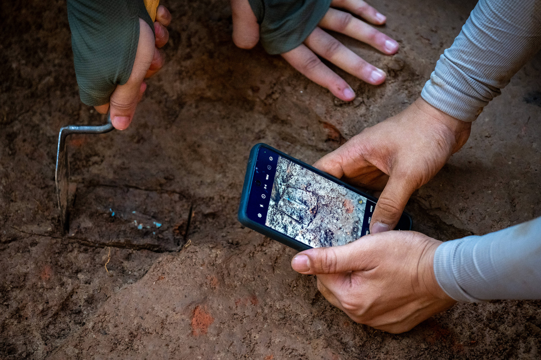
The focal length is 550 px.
<question>In this picture, how far from the camera is the metal excavation pick?
A. 631 mm
B. 1033 mm
C. 236 mm
D. 386 mm</question>
<answer>A.</answer>
<question>Could you estimate how far the black phone case is from the camera?
A. 499 mm
B. 237 mm</question>
<answer>A.</answer>
<question>how far is the smartphone at (303, 203) from the metal excavation pick at (65, 164) in real life
A. 288 mm
B. 431 mm</question>
<answer>A.</answer>
<question>Range to point (398, 129)?
A. 345 mm
B. 841 mm
C. 221 mm
D. 539 mm</question>
<answer>D.</answer>
<question>How far off is point (213, 102) from whoever took this picture?
A. 1145 mm
B. 710 mm
C. 2977 mm
D. 1846 mm</question>
<answer>B.</answer>
<question>Depth of point (107, 201) minus depth of the smartphone at (303, 203)?
A. 115 mm
B. 245 mm</question>
<answer>A.</answer>
<question>Along the viewing direction, how far away is point (195, 38)?
A. 712 mm
B. 336 mm</question>
<answer>A.</answer>
